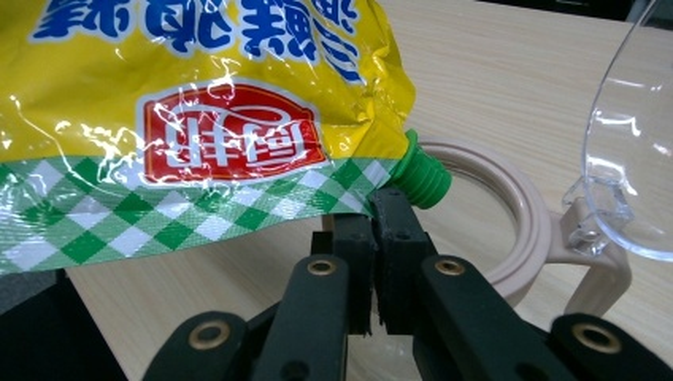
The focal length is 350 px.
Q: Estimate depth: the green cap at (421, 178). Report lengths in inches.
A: 4.1 inches
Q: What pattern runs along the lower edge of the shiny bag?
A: It has a green and white checked pattern, like gingham.
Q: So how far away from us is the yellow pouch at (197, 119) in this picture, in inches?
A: 3.2 inches
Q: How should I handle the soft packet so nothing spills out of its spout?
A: Keep the spout upright and don't squeeze.
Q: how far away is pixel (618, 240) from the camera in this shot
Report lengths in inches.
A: 3.4 inches
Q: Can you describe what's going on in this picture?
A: A black gripper is near a shiny, mostly yellow packet with printed writing and a green spout end. Behind it, a container with a pale rim and a clear lid flipped open sits on a light wood-look table.
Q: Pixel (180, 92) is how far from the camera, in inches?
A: 3.1 inches
